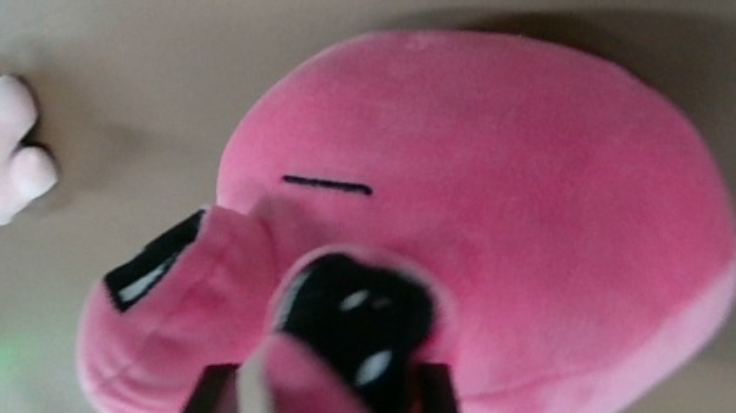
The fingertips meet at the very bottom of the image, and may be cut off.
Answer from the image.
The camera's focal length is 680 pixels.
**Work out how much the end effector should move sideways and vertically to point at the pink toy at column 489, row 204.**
4.3 centimetres to the right; 4.2 centimetres up.

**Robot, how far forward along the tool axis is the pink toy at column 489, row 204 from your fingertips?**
Approx. 2.5 centimetres.

